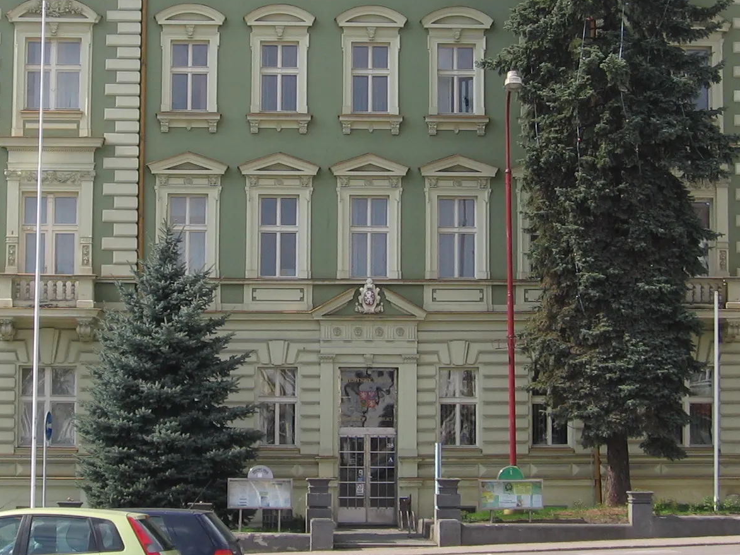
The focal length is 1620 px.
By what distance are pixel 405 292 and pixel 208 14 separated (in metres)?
8.15

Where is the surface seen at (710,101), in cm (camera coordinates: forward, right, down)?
(3920, 819, -424)

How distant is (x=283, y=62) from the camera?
38.9 m

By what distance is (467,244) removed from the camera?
3895 cm

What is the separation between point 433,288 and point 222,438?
7032 mm

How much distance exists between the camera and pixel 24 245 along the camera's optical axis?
1494 inches

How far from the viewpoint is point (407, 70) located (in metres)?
38.9

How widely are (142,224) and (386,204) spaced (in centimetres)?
580

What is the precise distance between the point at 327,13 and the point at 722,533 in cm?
1507

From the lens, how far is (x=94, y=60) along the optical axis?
38.2m

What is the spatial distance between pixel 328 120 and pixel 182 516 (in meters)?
20.4

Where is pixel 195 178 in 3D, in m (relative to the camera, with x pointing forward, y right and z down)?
(38.41, -4.13, -2.36)

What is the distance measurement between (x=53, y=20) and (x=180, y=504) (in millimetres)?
12126

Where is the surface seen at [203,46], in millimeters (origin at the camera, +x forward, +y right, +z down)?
(38784, -4005, -5557)

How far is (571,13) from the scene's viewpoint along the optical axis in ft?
115

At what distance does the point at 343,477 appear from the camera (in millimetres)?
38459

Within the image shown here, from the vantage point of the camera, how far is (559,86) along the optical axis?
35.0m

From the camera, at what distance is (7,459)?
1474 inches
